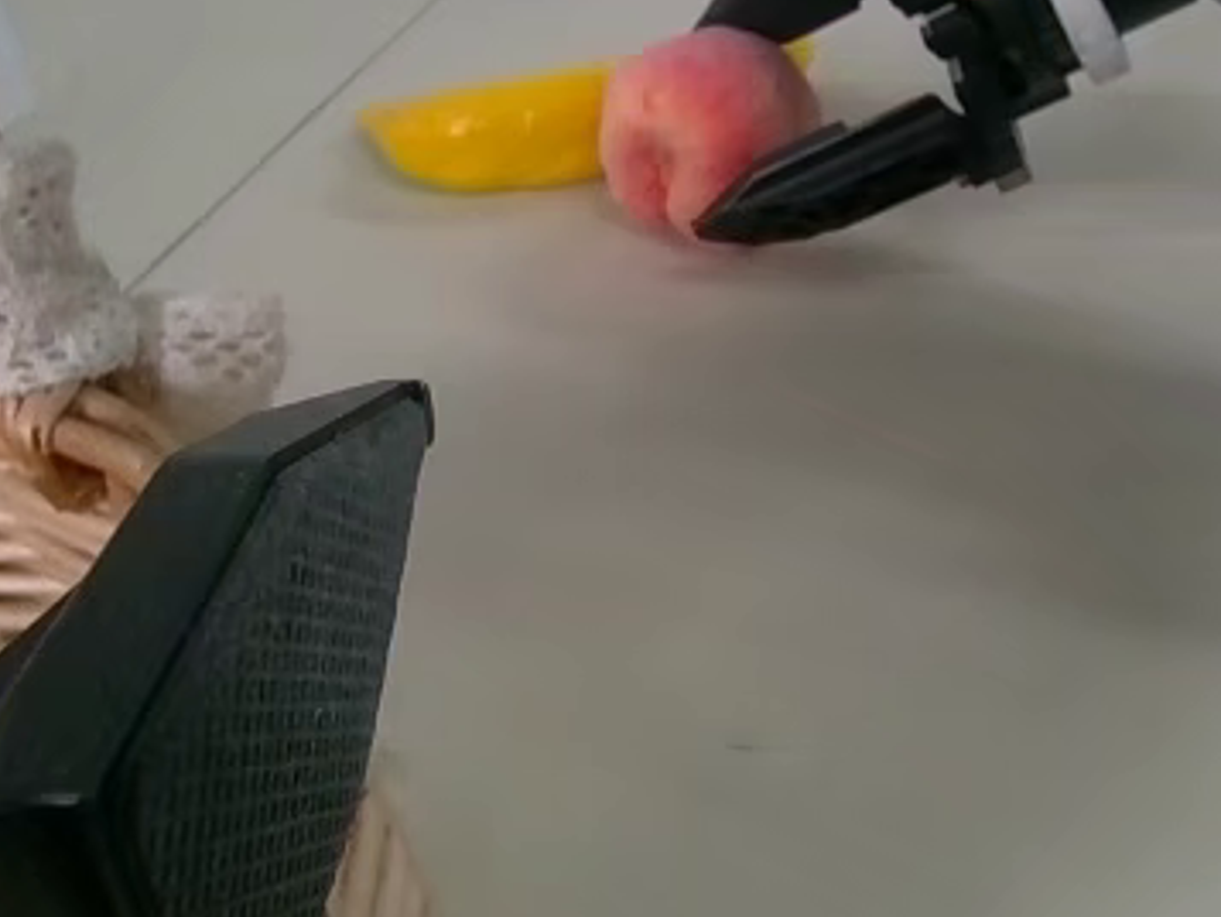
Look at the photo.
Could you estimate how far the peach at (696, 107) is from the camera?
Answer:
Approx. 14.4 inches.
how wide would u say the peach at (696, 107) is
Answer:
Approx. 1.7 inches.
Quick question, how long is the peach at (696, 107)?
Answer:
Approx. 2.5 inches.
